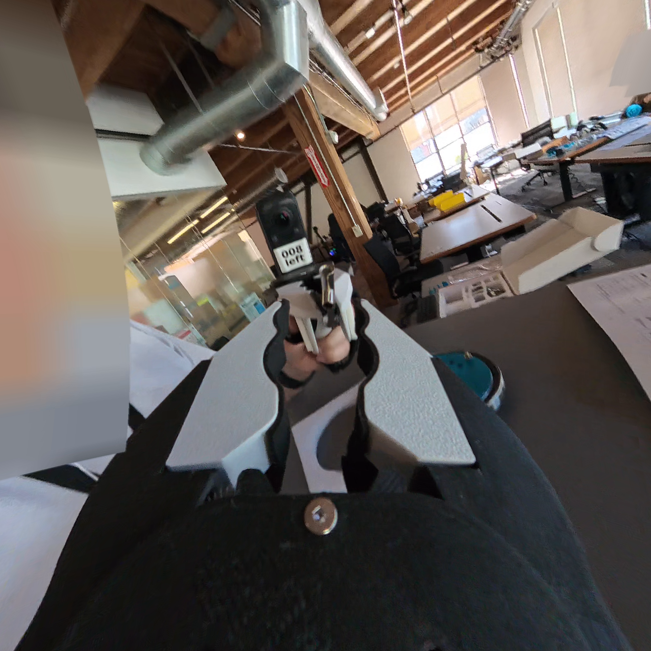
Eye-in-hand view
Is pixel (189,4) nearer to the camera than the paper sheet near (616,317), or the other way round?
paper sheet near (616,317)
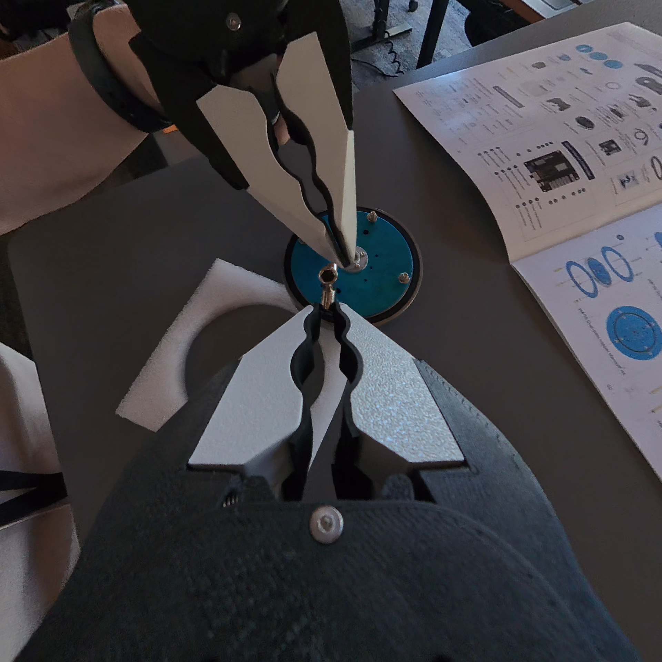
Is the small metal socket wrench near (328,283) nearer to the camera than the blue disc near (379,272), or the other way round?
small metal socket wrench
